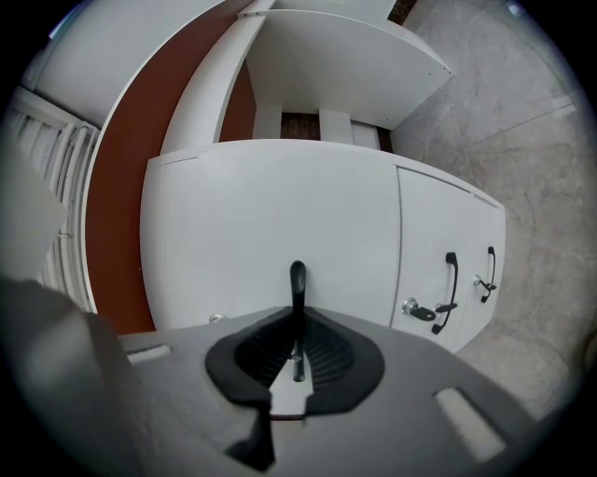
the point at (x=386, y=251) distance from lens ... 117mm
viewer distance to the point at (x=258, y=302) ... 108mm
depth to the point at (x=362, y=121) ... 588mm
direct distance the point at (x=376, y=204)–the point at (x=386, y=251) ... 43mm
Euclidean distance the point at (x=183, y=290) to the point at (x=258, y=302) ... 72mm
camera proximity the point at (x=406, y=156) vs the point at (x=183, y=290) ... The point at (x=183, y=290)
